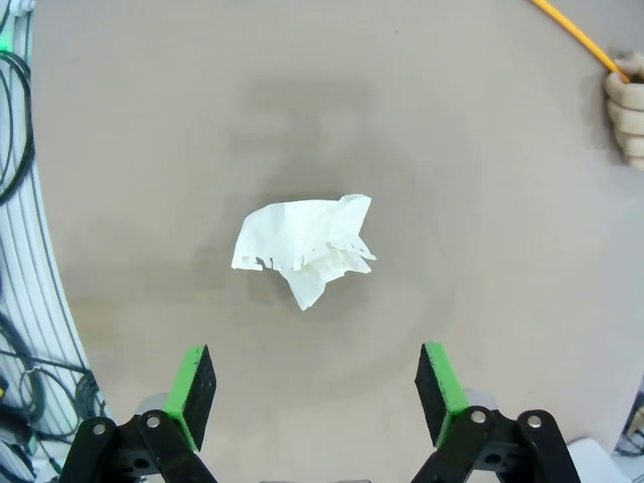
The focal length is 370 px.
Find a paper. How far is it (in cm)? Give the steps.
Position in the image: (307, 240)
Opposite edges: (231, 263), (366, 247)
Size in pixels = √((366 - 231)² + (263 - 247)²) = 136 px
True size ≈ 8.1 cm
Distance = focal length × true size / size in pixels = 370 × 8.1 / 136 = 22.0 cm
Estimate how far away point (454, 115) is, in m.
0.225
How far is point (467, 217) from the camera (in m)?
0.244
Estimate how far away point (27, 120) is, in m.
0.319
